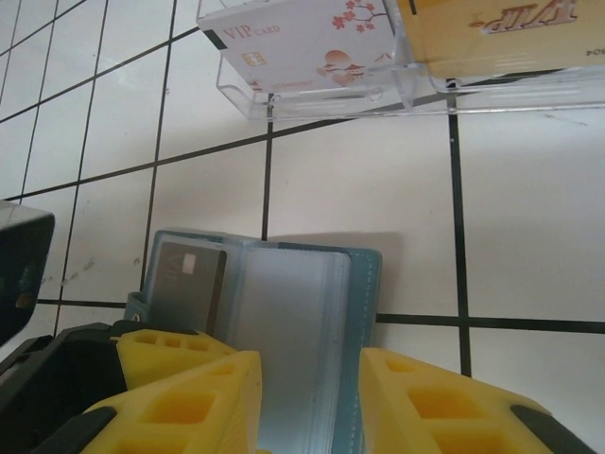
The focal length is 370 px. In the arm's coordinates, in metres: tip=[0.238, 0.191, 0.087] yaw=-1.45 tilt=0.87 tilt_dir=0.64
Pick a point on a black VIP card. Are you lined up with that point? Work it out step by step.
Black VIP card: at (190, 271)
Going straight down, the gripper lands at: (403, 352)
Error right in the image: about -0.114 m
Error up in the image: about 0.043 m
Image right, in the arm's axes = (cos(yaw), sin(yaw)) = (cos(-1.45), sin(-1.45)) = (0.121, -0.993)
Image up, in the arm's axes = (-sin(yaw), cos(yaw)) = (0.993, 0.121)
Move = error right * image right + error up * image up = -0.114 * (0.121, -0.993) + 0.043 * (0.993, 0.121) = (0.029, 0.118) m
New position = tip + move = (0.238, 0.191) + (0.029, 0.118) = (0.267, 0.309) m
Distance to move = sqrt(0.029^2 + 0.118^2) = 0.122 m
Lined up (within 0.02 m)? 0.122 >= 0.02, so no
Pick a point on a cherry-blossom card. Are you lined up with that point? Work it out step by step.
Cherry-blossom card: at (285, 44)
Going straight down, the gripper lands at: (403, 352)
Error right in the image: about -0.033 m
Error up in the image: about 0.142 m
Image right, in the arm's axes = (cos(yaw), sin(yaw)) = (cos(-1.45), sin(-1.45)) = (0.121, -0.993)
Image up, in the arm's axes = (-sin(yaw), cos(yaw)) = (0.993, 0.121)
Move = error right * image right + error up * image up = -0.033 * (0.121, -0.993) + 0.142 * (0.993, 0.121) = (0.137, 0.050) m
New position = tip + move = (0.238, 0.191) + (0.137, 0.050) = (0.375, 0.241) m
Distance to move = sqrt(0.137^2 + 0.050^2) = 0.146 m
Lined up (within 0.02 m)? 0.146 >= 0.02, so no
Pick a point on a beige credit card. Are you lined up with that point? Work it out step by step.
Beige credit card: at (465, 38)
Going straight down, the gripper lands at: (403, 352)
Error right in the image: about 0.043 m
Error up in the image: about 0.118 m
Image right, in the arm's axes = (cos(yaw), sin(yaw)) = (cos(-1.45), sin(-1.45)) = (0.121, -0.993)
Image up, in the arm's axes = (-sin(yaw), cos(yaw)) = (0.993, 0.121)
Move = error right * image right + error up * image up = 0.043 * (0.121, -0.993) + 0.118 * (0.993, 0.121) = (0.122, -0.028) m
New position = tip + move = (0.238, 0.191) + (0.122, -0.028) = (0.360, 0.163) m
Distance to move = sqrt(0.122^2 + (-0.028)^2) = 0.125 m
Lined up (within 0.02 m)? 0.125 >= 0.02, so no
